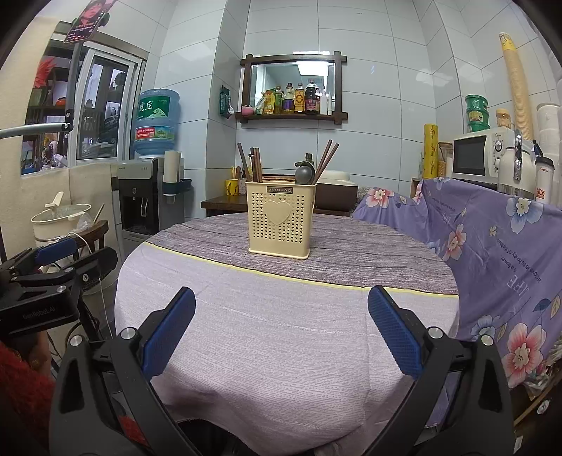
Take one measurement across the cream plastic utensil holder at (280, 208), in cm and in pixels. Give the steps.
True size ≈ 13.2 cm
Edge pixels: (248, 216), (311, 222)
Apparent size = √((311 − 248)² + (222 − 216)²) = 63 px
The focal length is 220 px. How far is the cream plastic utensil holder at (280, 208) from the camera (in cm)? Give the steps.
Distance from the camera = focal length × true size / apparent size = 220 × 13.2 / 63 = 46.1 cm
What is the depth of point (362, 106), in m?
1.238
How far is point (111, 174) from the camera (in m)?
0.935
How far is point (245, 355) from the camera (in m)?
0.197
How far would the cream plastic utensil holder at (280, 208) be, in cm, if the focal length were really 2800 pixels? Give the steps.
Distance from the camera = focal length × true size / apparent size = 2800 × 13.2 / 63 = 586.7 cm
